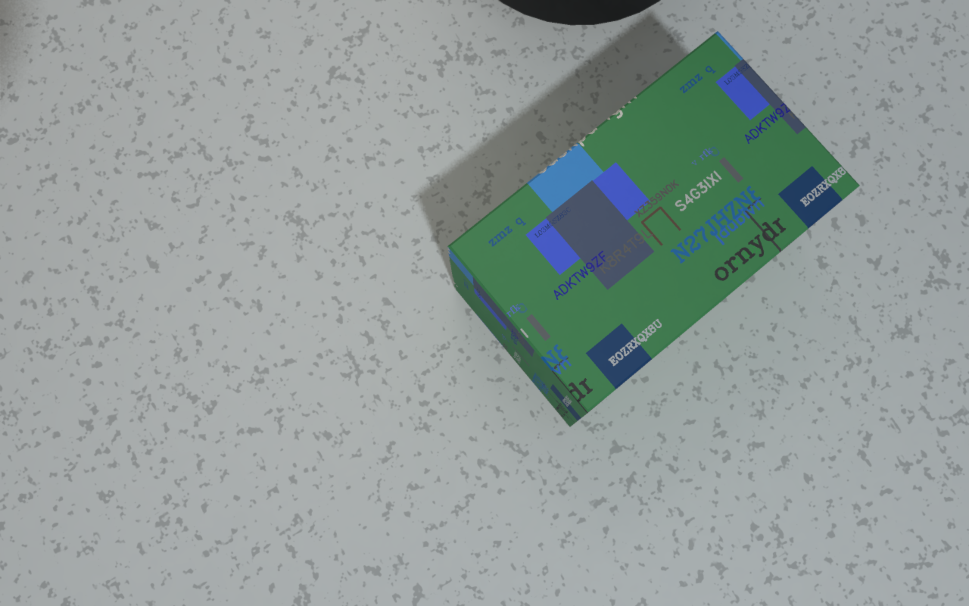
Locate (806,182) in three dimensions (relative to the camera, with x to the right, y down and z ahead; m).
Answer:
(0.106, -0.039, 0.342)

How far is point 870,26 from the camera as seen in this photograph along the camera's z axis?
42.9 cm

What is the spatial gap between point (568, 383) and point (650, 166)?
0.253ft

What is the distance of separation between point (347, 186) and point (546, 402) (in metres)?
0.117

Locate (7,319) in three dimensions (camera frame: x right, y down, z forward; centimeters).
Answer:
(-18.7, 0.6, 40.9)

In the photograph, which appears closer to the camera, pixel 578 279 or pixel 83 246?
pixel 578 279

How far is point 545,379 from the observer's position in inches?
14.26

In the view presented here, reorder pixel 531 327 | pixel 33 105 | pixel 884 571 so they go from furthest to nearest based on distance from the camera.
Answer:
pixel 33 105, pixel 884 571, pixel 531 327

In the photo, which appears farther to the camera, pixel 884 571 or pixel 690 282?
pixel 884 571

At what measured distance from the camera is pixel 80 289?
0.411m

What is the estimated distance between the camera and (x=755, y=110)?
34.6cm

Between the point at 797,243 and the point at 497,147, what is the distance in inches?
4.93

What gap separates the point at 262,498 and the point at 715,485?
172 millimetres

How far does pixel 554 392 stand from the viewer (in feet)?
1.194

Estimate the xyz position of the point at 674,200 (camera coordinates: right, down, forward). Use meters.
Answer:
(0.062, -0.034, 0.341)

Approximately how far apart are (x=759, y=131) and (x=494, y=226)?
94mm

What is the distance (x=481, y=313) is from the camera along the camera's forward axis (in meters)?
0.388

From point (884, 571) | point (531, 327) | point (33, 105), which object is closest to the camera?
point (531, 327)

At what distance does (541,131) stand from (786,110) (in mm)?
108

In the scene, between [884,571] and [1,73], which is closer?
[884,571]

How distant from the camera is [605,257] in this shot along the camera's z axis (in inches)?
13.29

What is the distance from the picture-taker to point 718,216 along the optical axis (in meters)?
0.340

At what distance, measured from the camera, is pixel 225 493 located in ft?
1.300
